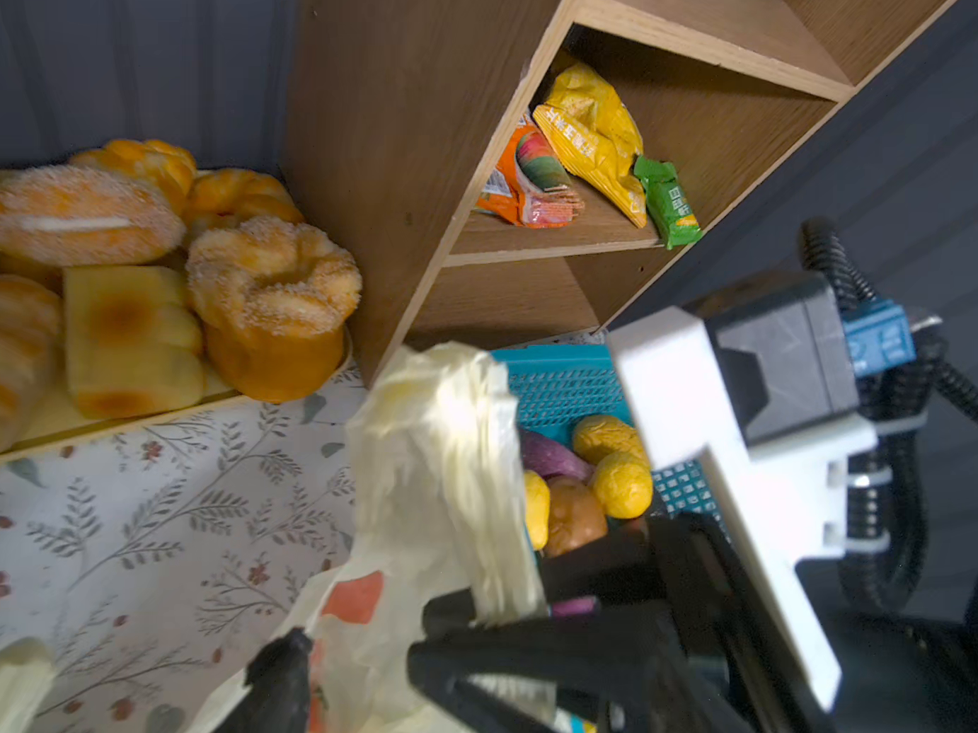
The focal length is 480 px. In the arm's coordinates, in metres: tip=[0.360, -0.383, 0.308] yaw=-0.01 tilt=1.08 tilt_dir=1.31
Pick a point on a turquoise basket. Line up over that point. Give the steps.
Turquoise basket: pixel (562, 378)
Going straight down, the gripper lands at: (286, 707)
Offset right in the image ≈ 0.185 m
Offset up in the image ≈ 0.240 m
Image right, in the arm's axes = (cos(yaw), sin(yaw)) = (cos(-0.01), sin(-0.01)) = (1.000, -0.010)
Image up, in the arm's axes = (-sin(yaw), cos(yaw)) = (0.010, 1.000)
Move = offset right · image right + offset up · image up = 0.185 · (1.000, -0.010) + 0.240 · (0.010, 1.000) = (0.187, 0.238) m
Goal = tip + move = (0.360, -0.383) + (0.187, 0.238) = (0.547, -0.145) m
Length of the move = √(0.187² + 0.238²) = 0.303 m
Lined up before moving (within 0.02 m)? 0.303 ≥ 0.02, so no
